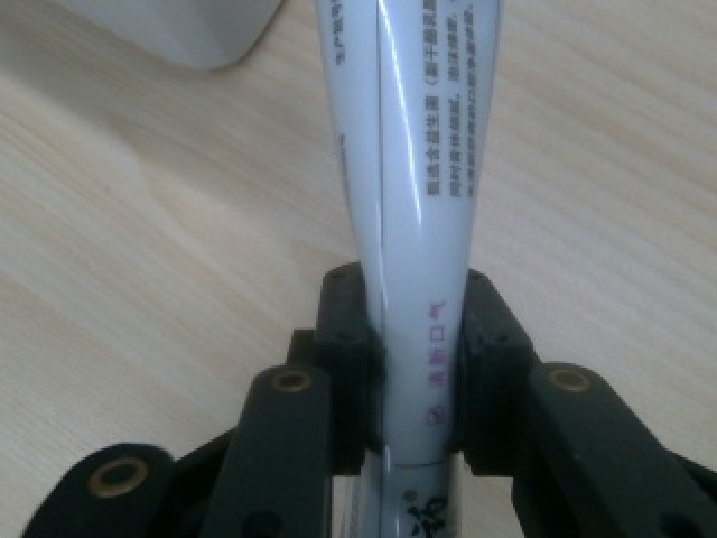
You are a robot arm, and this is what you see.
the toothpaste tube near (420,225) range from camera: 3.0 inches.
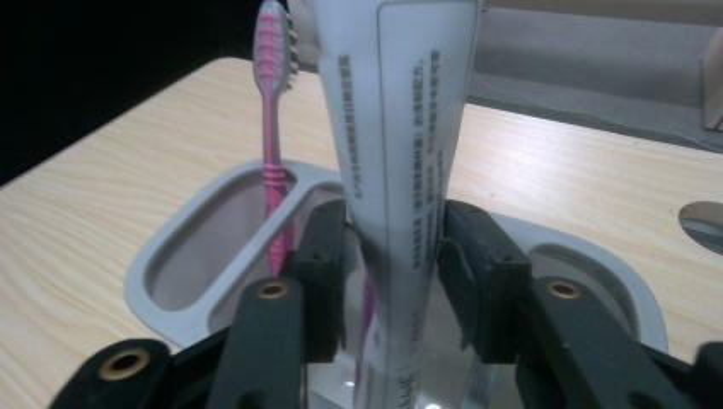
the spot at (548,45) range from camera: 70.7 inches.
